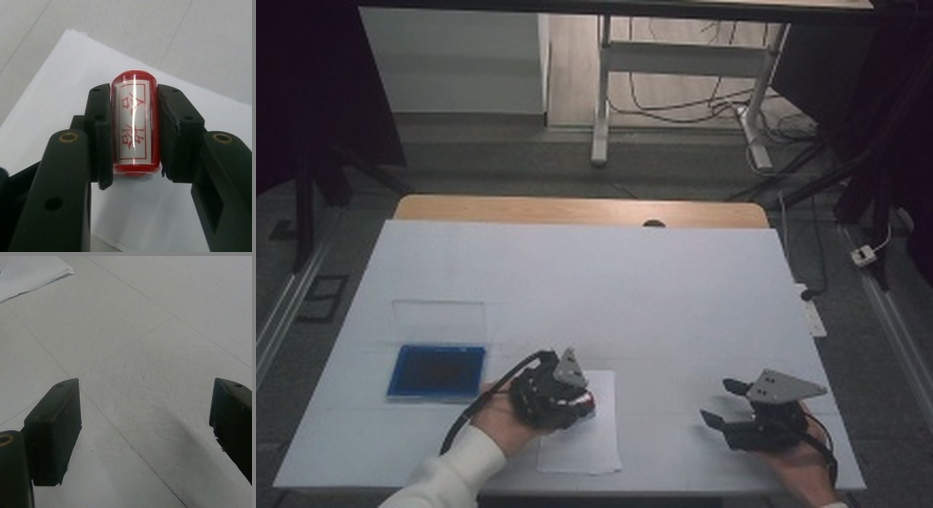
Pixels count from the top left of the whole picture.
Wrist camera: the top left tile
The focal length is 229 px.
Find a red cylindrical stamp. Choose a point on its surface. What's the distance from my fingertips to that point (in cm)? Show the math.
Where the fingertips would meet: pixel (127, 116), depth ≈ 10.8 cm
Red cylindrical stamp: pixel (133, 126), depth ≈ 10.4 cm
Ahead = object depth - fingertip depth = 10.4 - 10.8 = -0.4 cm
Right of the fingertips ≈ 0.3 cm
Down from the fingertips ≈ 0.5 cm
Straight-line distance = √(ahead² + right² + down²) = √((-0.4)² + 0.3² + 0.5²) = 0.7 cm
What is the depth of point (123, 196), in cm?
12.8
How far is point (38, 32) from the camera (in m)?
0.156
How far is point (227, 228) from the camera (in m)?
0.061
